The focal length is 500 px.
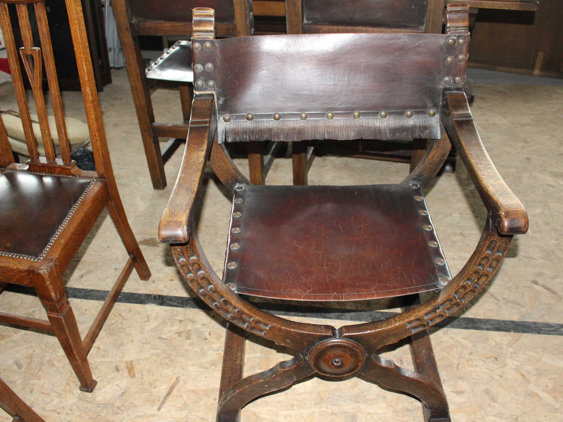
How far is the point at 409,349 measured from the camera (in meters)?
1.74

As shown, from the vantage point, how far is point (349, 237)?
1.39m

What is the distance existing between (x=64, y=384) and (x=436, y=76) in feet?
4.93

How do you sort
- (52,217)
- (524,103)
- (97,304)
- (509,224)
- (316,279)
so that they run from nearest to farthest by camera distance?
(509,224), (316,279), (52,217), (97,304), (524,103)

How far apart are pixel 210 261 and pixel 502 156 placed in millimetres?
1692

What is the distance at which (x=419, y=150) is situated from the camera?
7.29 ft

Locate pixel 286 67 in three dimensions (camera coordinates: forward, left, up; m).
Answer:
(1.41, -0.02, 0.40)

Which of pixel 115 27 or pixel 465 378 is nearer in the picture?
pixel 465 378

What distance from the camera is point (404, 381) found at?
138 cm

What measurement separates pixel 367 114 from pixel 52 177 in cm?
106

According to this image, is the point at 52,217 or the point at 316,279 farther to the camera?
the point at 52,217

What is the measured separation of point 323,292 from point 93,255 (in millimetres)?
1290

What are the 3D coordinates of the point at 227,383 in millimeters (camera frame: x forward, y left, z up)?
(1560, 168, -536)

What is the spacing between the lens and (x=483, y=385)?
1.60 meters

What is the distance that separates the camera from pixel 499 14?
144 inches

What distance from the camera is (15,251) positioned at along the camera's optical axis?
1414mm

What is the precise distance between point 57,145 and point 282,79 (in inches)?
76.3

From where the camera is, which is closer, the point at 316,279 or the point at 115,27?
the point at 316,279

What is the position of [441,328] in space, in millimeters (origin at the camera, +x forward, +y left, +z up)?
(1800, -577, -424)

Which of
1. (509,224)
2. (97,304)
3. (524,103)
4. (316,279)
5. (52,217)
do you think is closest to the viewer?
(509,224)

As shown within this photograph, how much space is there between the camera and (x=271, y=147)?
104 inches

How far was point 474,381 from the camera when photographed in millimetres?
1617

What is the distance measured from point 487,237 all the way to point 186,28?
4.71 feet
